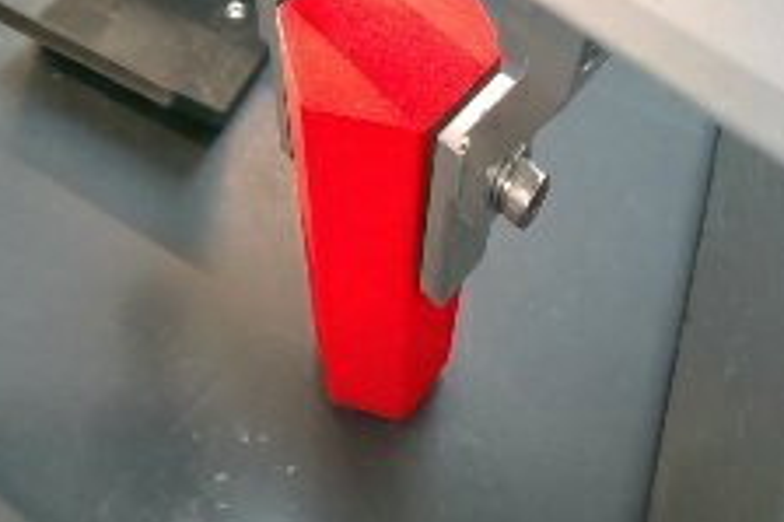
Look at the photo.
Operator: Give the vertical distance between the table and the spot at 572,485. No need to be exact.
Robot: Its height is 0 inches.
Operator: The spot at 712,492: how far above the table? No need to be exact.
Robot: Its height is 1 inch.
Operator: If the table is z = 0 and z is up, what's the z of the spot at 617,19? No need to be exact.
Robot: It's 6 inches up.
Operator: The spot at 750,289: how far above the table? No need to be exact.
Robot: It's 1 inch up.
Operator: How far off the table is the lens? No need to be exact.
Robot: It's 7 inches up.
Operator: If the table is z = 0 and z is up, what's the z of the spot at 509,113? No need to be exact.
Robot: It's 4 inches up.
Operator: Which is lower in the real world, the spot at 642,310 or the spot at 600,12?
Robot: It's the spot at 642,310.
